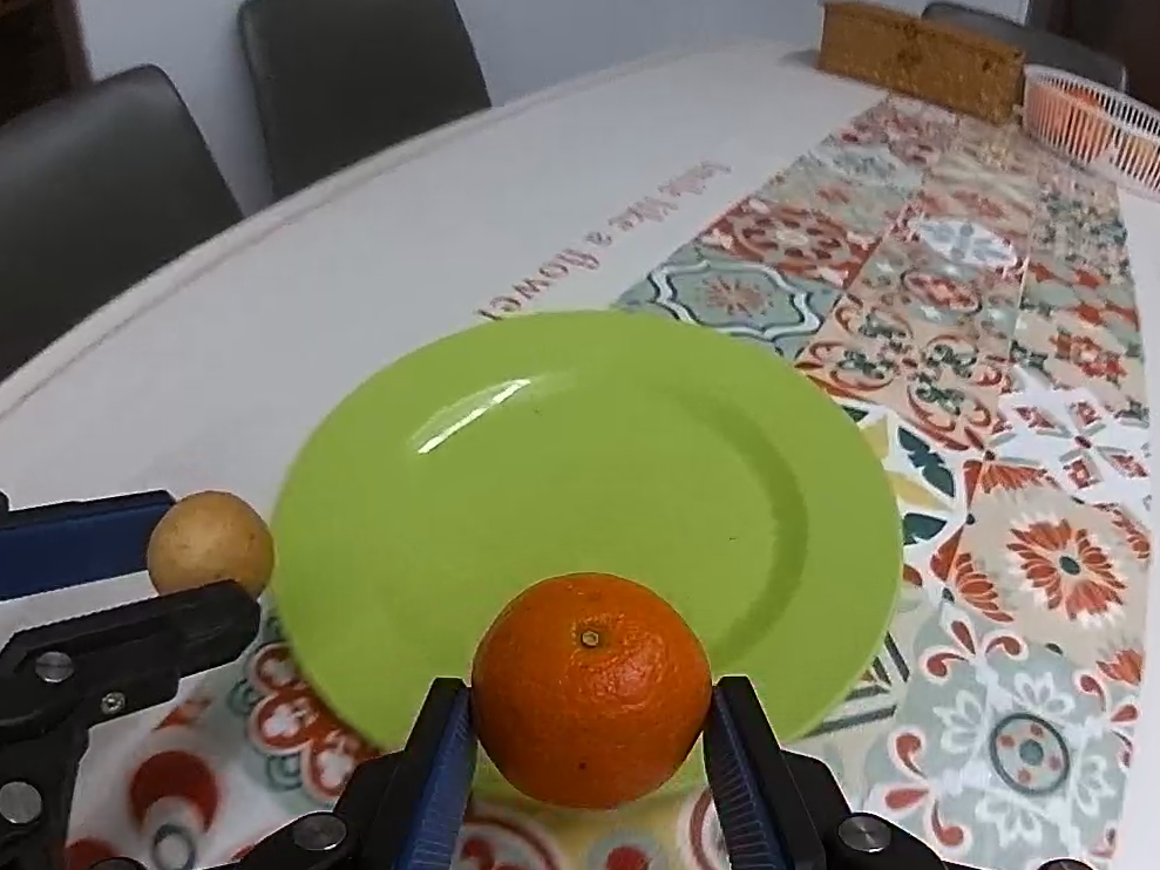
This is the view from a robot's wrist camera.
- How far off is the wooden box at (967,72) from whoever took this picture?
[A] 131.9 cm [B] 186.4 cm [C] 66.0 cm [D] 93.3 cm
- C
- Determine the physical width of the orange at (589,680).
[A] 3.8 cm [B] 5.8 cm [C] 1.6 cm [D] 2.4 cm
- A
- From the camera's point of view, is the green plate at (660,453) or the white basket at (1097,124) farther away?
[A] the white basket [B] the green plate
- A
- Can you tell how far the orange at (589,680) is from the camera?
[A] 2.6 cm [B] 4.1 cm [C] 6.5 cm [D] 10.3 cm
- D
